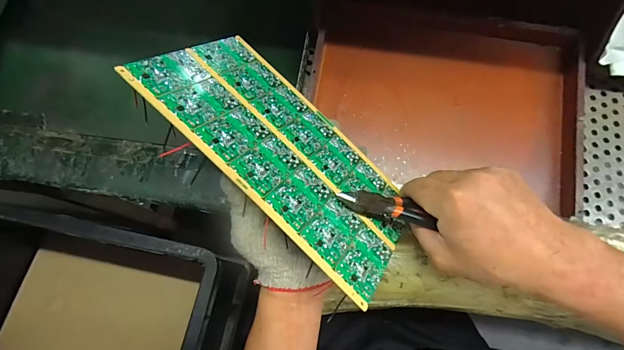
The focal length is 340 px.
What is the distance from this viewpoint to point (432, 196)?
26.8 centimetres

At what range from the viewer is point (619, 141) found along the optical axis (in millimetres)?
428

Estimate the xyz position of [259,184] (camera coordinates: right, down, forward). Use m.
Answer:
(-0.041, 0.008, 0.266)

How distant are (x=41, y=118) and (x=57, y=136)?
0.041 metres

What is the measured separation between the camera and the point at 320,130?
35.1cm

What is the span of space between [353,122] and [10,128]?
47.3 cm

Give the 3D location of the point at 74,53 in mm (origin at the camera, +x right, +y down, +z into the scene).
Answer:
(-342, -175, 485)

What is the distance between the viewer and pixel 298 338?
0.308 m

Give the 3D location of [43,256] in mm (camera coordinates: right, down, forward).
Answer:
(-521, 158, 655)

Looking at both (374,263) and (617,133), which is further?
(617,133)

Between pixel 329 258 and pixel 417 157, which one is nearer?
pixel 329 258

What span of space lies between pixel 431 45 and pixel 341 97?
0.141 meters

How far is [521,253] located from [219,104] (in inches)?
10.64

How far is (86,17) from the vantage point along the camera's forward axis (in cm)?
51.8

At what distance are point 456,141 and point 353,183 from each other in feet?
0.565

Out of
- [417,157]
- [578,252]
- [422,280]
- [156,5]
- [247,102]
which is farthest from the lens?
[156,5]

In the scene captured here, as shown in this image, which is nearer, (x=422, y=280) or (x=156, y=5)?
(x=422, y=280)

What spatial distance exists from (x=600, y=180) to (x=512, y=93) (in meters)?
0.151

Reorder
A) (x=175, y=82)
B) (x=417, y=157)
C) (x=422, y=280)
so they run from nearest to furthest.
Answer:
(x=175, y=82)
(x=422, y=280)
(x=417, y=157)

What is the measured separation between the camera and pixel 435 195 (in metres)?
0.267

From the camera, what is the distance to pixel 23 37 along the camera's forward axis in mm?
505

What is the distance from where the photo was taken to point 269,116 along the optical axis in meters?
0.321

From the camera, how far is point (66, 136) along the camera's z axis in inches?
17.92
